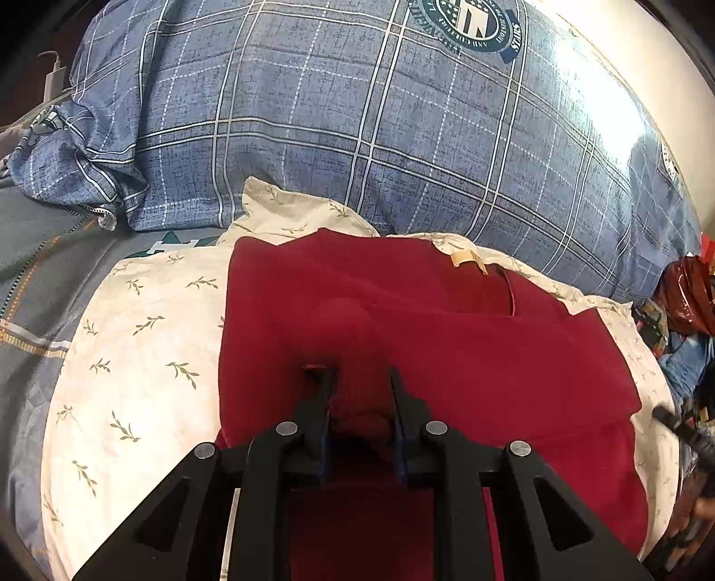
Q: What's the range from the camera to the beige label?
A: 11.2 inches
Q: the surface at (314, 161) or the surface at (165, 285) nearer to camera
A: the surface at (165, 285)
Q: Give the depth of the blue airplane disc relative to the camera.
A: I can't answer that: there isn't a blue airplane disc in the photo.
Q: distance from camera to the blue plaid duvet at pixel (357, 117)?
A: 9.5 inches
